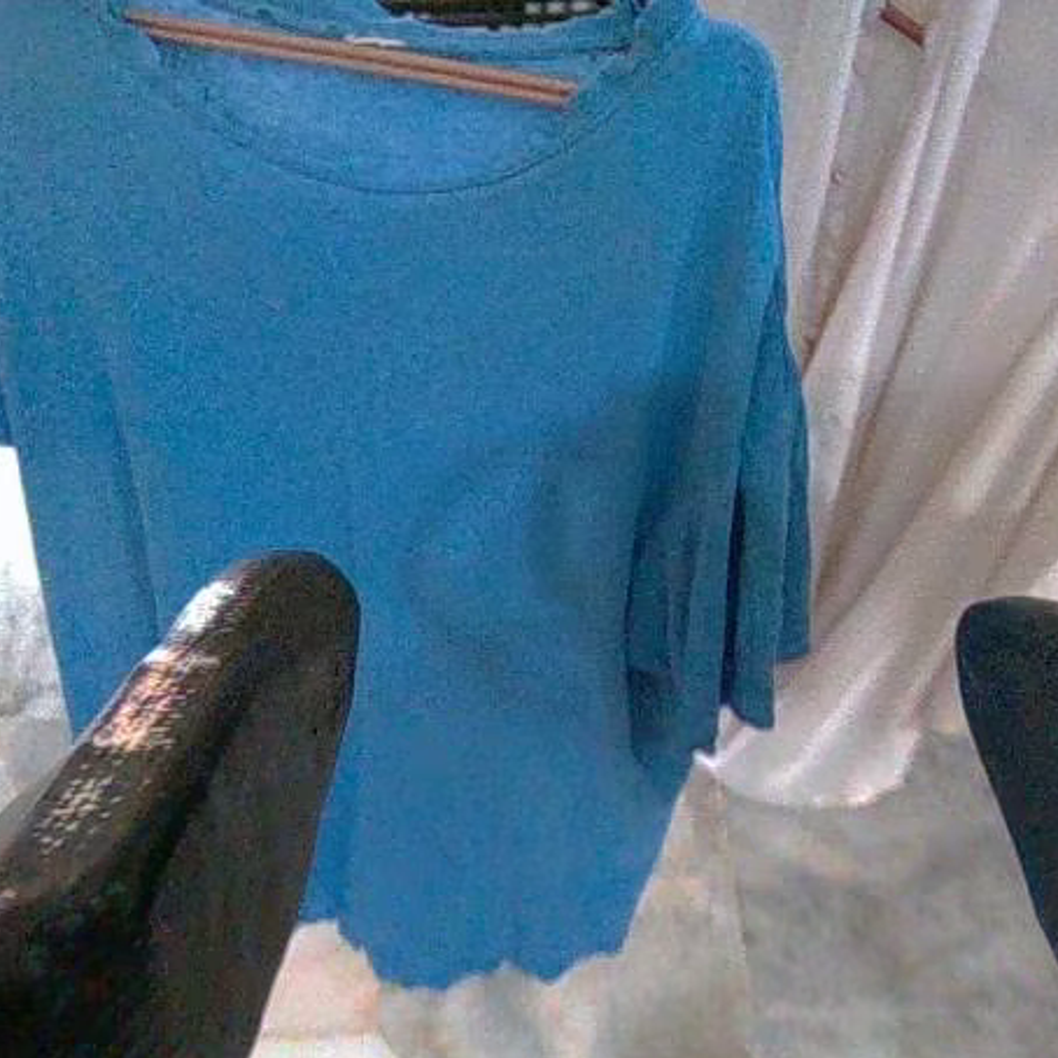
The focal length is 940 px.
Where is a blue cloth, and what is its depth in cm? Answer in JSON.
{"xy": [439, 339], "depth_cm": 35.0}
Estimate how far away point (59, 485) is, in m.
0.399
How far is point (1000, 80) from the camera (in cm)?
47.3
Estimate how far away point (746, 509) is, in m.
0.410
